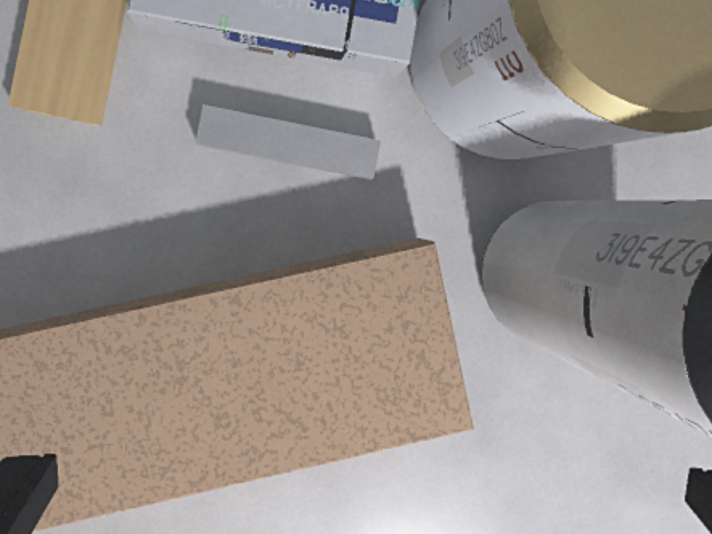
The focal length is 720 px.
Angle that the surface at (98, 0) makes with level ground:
0 deg
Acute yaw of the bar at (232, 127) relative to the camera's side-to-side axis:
11 deg
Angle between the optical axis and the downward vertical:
9 deg
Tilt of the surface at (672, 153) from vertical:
90 deg
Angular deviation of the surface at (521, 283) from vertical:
0 deg
